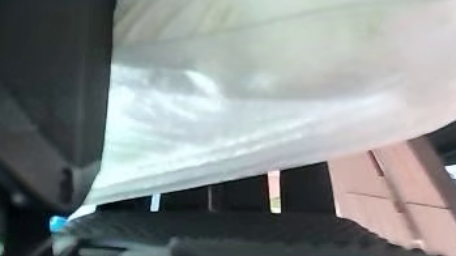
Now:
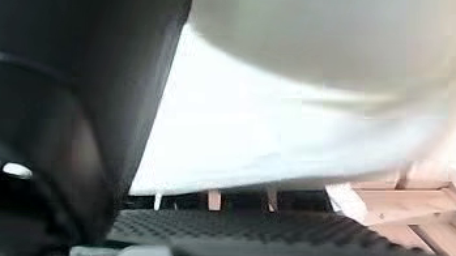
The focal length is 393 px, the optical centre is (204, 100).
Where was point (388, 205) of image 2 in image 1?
out of view
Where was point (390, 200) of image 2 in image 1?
out of view
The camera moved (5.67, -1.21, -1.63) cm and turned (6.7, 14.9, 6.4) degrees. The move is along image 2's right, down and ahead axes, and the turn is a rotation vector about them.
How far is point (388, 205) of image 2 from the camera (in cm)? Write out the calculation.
Same point in image 1: out of view, so can't triangulate
Estimated depth ~ 41.8 cm
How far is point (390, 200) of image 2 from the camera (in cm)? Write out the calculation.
Same point in image 1: out of view, so can't triangulate
Estimated depth ~ 42.2 cm
